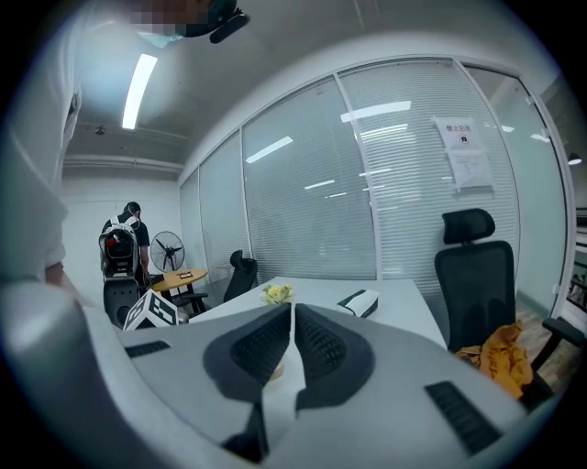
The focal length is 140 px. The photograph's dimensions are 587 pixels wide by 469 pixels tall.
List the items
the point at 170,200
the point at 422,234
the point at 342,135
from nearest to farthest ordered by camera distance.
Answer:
the point at 422,234
the point at 342,135
the point at 170,200

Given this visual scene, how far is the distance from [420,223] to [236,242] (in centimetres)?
158.4

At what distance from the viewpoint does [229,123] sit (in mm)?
1397

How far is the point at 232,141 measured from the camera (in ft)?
4.530

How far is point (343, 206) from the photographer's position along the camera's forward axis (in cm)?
85.7

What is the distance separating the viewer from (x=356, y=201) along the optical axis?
81.3 centimetres

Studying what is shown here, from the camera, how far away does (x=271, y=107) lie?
107.3cm

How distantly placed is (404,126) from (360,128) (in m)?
0.282

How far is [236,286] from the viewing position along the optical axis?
1.146 metres

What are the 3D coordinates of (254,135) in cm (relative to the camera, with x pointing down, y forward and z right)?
(-99.9, 119.7, -41.7)

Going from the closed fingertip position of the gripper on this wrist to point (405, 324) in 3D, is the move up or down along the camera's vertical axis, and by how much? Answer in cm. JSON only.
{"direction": "down", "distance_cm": 27.0}

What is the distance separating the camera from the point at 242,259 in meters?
1.111

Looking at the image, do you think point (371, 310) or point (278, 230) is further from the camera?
point (278, 230)

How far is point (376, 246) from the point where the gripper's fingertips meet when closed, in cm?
82.0

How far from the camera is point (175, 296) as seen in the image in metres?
1.804

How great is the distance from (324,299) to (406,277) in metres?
0.525

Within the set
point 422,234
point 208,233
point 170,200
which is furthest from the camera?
point 170,200

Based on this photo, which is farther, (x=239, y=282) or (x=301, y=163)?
(x=239, y=282)

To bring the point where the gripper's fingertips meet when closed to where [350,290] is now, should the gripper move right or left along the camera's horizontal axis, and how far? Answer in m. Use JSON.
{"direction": "right", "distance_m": 0.322}

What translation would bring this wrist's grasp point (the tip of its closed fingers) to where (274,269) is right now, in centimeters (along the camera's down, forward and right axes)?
(26.5, 107.7, -17.8)

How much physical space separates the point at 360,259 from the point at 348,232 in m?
0.192

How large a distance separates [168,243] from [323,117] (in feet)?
9.907

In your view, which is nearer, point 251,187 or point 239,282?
point 239,282

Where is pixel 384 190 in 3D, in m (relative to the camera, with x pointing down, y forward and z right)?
(-0.259, 0.719, 0.528)

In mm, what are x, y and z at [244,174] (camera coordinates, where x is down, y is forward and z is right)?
(-601, 1293, -520)

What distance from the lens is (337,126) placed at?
813 millimetres

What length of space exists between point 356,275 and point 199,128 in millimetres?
3280
